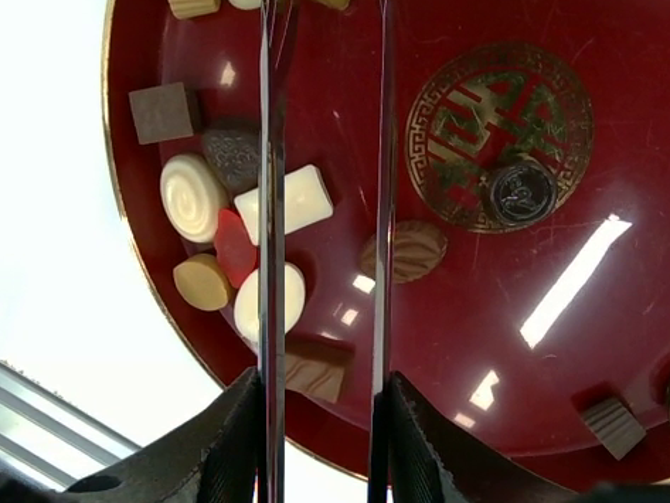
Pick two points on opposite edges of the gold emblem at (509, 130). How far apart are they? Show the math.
Actual size ≈ 7.0 cm
Opposite edges: (410, 174), (588, 97)
Size in the image = √((588 - 410)² + (174 - 97)²) = 194 px
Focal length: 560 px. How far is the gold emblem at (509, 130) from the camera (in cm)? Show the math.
Distance from the camera = focal length · actual size / size in the image = 560 · 7.0 / 194 = 20.2 cm
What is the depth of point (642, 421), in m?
0.23
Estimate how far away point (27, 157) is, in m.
0.26
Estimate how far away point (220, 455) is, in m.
0.09
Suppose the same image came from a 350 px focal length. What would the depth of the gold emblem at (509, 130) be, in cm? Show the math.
Distance from the camera = focal length · actual size / size in the image = 350 · 7.0 / 194 = 12.6 cm
